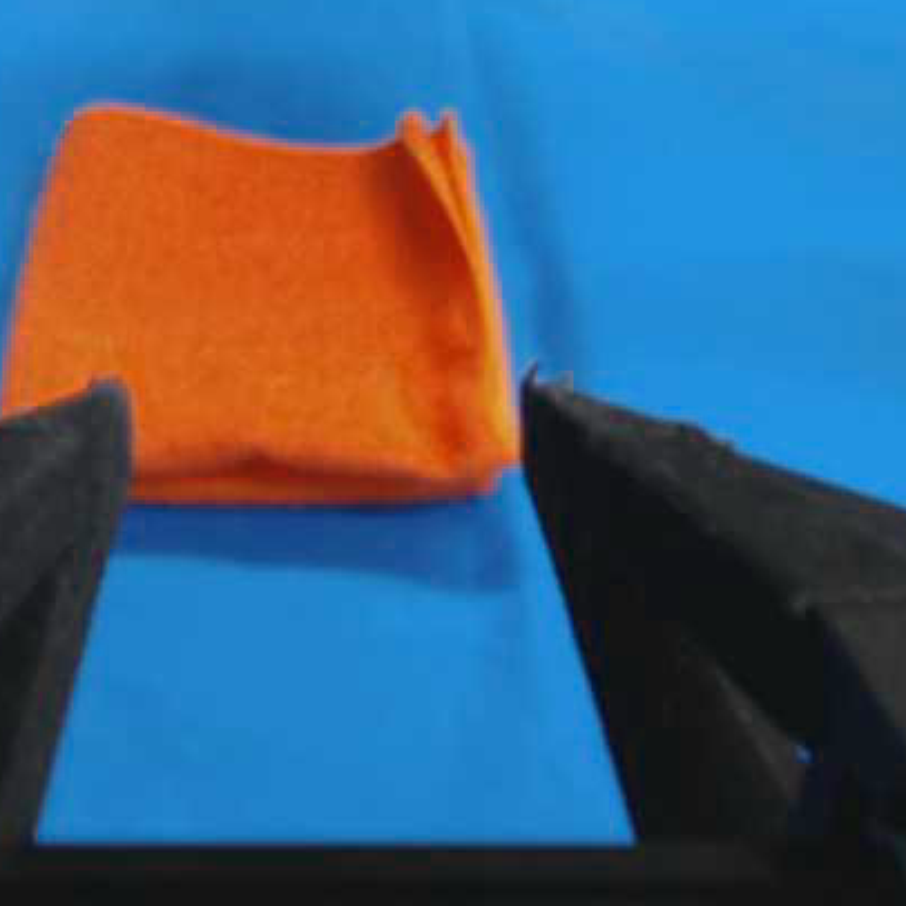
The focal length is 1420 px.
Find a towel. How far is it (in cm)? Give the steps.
Location: (291, 302)
Edges: (16, 301), (500, 312)
Apparent size = √((500 - 16)² + (312 - 301)²) = 484 px
Real size ≈ 14.8 cm
Depth = focal length · real size / apparent size = 1420 · 14.8 / 484 = 43.4 cm
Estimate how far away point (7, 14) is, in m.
0.56
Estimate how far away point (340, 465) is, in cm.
38.8
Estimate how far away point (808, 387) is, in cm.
43.6
